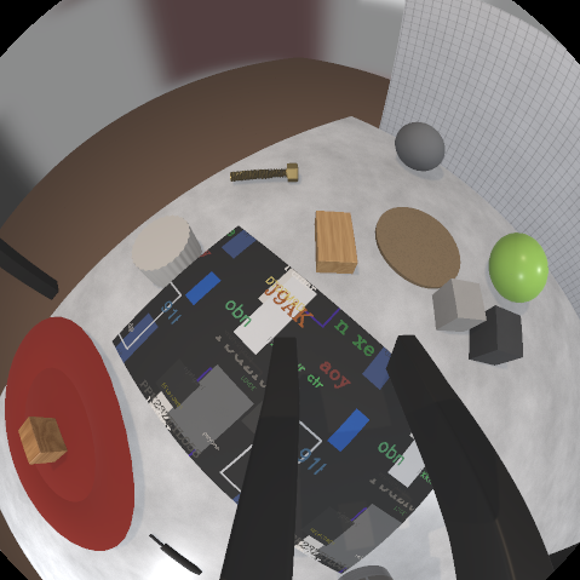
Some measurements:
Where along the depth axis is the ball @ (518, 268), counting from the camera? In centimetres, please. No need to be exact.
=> ~13 cm
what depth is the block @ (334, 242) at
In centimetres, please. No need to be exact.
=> ~18 cm
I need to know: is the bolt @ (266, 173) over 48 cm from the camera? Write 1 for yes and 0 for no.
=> 0
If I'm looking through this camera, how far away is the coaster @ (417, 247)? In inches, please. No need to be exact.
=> ~8 in
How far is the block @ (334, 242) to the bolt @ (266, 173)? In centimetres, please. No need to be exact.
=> ~11 cm
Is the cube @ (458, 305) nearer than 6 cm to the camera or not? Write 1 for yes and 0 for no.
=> 0
